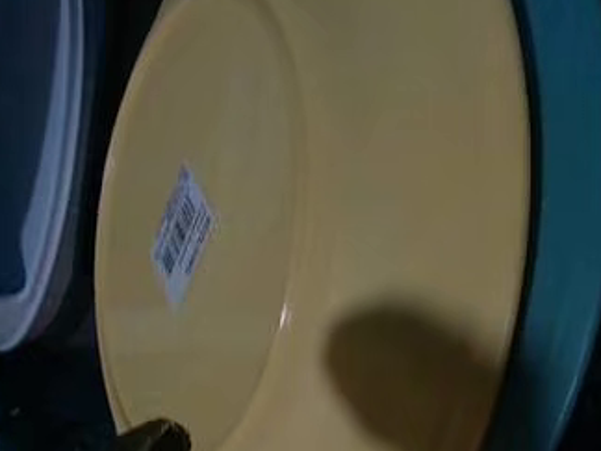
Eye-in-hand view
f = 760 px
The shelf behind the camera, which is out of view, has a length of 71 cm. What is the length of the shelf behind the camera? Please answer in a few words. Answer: 71 cm
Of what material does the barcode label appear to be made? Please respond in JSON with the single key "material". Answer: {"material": "paper"}
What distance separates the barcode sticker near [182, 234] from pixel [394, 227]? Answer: 4.3 inches.
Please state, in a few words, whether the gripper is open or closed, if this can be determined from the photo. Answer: Cannot be determined
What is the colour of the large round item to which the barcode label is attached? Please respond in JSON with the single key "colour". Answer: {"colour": "yellow"}
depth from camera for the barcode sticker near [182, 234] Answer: 9.3 inches.
